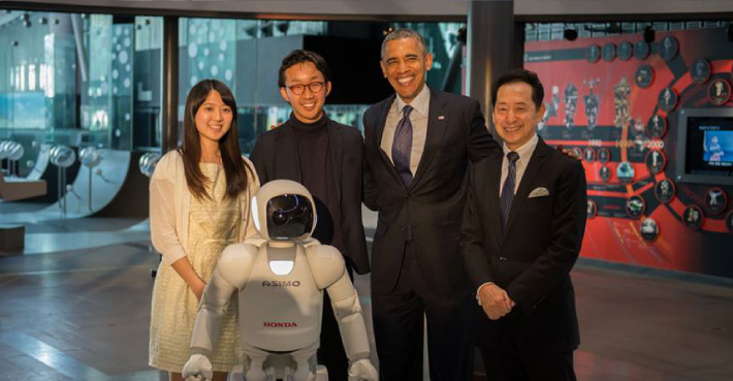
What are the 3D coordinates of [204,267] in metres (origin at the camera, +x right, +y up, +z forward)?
(-0.64, -0.31, 3.57)

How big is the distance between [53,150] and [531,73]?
442 inches

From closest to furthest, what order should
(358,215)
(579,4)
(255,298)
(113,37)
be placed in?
(255,298) → (358,215) → (579,4) → (113,37)

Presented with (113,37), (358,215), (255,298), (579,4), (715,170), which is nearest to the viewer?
(255,298)

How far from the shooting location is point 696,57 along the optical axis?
9172 millimetres

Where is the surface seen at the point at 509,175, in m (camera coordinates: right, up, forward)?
(0.50, 0.05, 3.16)

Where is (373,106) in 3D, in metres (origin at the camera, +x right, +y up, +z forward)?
(0.03, 0.36, 3.87)

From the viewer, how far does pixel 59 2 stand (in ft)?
25.1

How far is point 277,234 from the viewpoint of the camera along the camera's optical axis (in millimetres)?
3059

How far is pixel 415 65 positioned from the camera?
3.62m

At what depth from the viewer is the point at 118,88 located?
1406 cm

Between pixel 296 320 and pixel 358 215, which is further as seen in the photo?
pixel 358 215

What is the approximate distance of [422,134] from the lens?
3709 millimetres

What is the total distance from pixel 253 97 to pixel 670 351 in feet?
26.3

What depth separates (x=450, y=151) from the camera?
368 cm

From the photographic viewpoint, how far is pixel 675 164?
9453 mm

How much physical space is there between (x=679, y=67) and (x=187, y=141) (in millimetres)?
7090

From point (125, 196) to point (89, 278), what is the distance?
563cm

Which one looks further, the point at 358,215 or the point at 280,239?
the point at 358,215

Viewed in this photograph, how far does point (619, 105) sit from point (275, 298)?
25.0 feet

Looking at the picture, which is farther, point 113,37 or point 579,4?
point 113,37

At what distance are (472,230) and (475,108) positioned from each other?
0.72 m

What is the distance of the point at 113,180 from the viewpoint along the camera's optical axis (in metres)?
14.3
